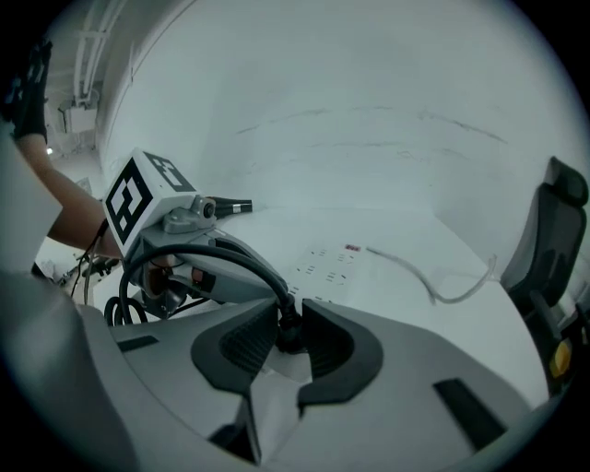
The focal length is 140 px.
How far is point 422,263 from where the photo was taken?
191 mm

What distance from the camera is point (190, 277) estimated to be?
0.321 ft

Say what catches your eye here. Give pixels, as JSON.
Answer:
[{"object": "black plug", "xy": [288, 333]}]

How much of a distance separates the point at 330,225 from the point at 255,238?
19.0 cm

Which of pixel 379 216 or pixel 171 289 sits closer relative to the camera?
pixel 171 289

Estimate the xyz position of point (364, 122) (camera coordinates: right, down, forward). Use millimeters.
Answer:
(202, -320, 315)

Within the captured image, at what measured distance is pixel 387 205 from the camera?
1.315ft

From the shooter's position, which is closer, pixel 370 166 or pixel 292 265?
pixel 292 265

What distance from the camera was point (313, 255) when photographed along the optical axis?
0.682 ft

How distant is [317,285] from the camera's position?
0.158 meters

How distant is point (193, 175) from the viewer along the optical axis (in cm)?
61.5

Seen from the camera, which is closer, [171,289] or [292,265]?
[171,289]

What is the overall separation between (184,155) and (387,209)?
967 millimetres

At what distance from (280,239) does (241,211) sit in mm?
262

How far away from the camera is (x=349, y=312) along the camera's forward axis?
0.077 metres

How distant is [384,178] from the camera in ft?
1.209

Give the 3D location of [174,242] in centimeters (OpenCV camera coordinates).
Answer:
(-9.9, 0.8, 9.4)

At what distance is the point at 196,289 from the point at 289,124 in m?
0.493
